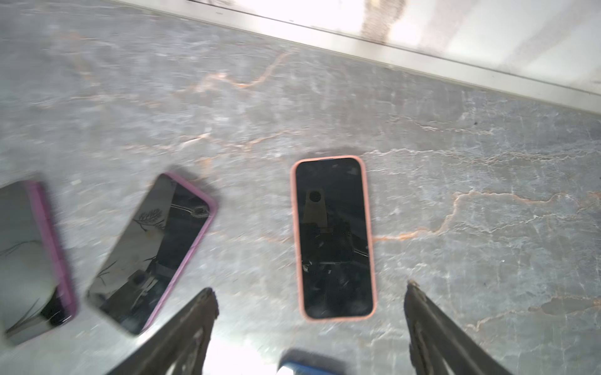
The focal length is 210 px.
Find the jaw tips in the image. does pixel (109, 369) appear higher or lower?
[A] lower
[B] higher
[A] lower
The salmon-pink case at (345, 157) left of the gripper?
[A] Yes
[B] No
[B] No
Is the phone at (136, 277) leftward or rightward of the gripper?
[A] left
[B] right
[A] left
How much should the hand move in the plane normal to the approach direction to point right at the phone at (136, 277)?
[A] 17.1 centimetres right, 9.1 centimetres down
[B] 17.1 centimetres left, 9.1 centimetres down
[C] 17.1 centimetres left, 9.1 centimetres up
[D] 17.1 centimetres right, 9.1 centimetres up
[B] 17.1 centimetres left, 9.1 centimetres down
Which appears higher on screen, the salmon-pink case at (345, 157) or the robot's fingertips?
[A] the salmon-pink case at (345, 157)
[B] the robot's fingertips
[A] the salmon-pink case at (345, 157)
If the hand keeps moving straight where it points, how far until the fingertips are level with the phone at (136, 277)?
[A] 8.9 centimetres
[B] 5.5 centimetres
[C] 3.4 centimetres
[A] 8.9 centimetres
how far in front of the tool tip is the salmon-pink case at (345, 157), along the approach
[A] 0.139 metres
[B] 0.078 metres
[A] 0.139 metres
